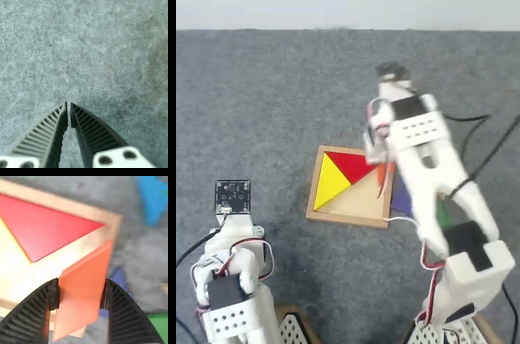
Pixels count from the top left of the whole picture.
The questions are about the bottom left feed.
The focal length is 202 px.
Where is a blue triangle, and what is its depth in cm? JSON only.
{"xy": [155, 196], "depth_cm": 15.5}
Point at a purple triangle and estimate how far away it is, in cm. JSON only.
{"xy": [119, 278], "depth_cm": 17.9}
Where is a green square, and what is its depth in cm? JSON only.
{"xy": [165, 327], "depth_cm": 18.6}
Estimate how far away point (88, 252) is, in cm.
17.4
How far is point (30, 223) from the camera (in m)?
0.17
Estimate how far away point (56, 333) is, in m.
0.14
